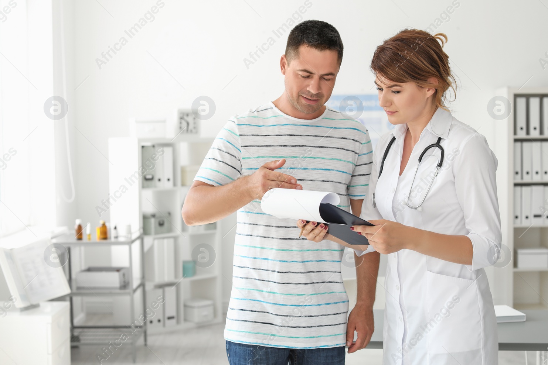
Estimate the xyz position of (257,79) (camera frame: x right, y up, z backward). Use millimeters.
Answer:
(-167, 1007, -4645)

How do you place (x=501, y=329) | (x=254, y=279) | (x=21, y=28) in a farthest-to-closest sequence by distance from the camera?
(x=21, y=28) → (x=501, y=329) → (x=254, y=279)

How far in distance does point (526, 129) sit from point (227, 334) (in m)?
4.00

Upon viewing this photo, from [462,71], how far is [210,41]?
2.51m

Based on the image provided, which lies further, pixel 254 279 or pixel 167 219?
pixel 167 219

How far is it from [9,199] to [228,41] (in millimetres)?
2420

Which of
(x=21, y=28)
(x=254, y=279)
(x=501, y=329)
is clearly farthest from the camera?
(x=21, y=28)

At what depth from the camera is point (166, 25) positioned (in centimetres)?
463

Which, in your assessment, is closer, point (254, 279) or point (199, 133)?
point (254, 279)

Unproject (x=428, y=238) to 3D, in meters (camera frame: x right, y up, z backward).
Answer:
(0.40, -0.15, -1.23)

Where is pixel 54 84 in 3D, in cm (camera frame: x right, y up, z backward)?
(-195, 88, -424)

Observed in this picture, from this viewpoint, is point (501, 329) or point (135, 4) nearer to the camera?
point (501, 329)

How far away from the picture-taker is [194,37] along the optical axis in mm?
4634

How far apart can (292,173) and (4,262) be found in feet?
7.60

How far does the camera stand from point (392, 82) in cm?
140

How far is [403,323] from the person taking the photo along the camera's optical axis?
140cm

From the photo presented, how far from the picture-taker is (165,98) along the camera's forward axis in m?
4.67

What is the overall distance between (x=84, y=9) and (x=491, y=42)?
4.00 m

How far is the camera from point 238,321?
55.4 inches

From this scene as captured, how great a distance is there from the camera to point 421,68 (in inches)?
53.1

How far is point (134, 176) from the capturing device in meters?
4.08

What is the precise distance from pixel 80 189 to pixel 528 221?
430cm

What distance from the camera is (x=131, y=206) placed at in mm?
4120
